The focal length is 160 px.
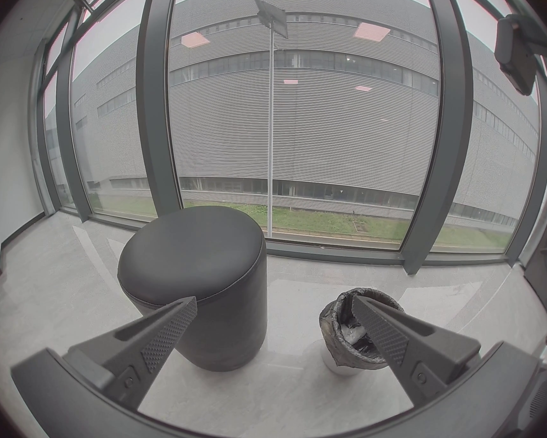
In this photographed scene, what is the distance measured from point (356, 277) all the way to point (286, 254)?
39.1 centimetres

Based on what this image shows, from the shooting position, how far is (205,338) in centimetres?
24.8

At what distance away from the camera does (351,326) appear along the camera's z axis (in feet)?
1.43

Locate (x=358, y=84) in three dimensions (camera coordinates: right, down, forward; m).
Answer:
(0.365, -0.572, 0.526)

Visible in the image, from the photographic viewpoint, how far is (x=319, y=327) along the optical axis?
552 mm

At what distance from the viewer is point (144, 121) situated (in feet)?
1.90

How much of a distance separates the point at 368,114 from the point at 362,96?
3.29 inches

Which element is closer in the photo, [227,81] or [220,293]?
[220,293]

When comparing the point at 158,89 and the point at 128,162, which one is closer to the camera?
the point at 158,89

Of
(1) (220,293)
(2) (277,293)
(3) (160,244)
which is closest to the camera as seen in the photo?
(1) (220,293)

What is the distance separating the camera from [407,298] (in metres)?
0.62

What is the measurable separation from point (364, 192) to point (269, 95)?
63.6cm

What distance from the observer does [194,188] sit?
900mm

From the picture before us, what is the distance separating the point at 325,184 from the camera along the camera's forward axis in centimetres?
76.8

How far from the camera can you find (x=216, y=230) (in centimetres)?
33.3

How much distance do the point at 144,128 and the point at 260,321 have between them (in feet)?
3.06

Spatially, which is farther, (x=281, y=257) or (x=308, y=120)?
(x=281, y=257)

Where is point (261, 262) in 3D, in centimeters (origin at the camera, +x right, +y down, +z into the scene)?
(-2.2, 8.0, 29.8)

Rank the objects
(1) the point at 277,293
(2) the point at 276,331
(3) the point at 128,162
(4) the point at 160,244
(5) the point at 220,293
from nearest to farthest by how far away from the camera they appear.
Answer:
(5) the point at 220,293 < (4) the point at 160,244 < (2) the point at 276,331 < (1) the point at 277,293 < (3) the point at 128,162

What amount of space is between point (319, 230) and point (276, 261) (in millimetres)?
289

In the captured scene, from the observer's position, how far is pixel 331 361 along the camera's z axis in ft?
1.43

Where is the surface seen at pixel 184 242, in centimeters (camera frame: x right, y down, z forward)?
(-17.4, 4.6, 29.5)

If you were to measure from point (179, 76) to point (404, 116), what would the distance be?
111.5 centimetres
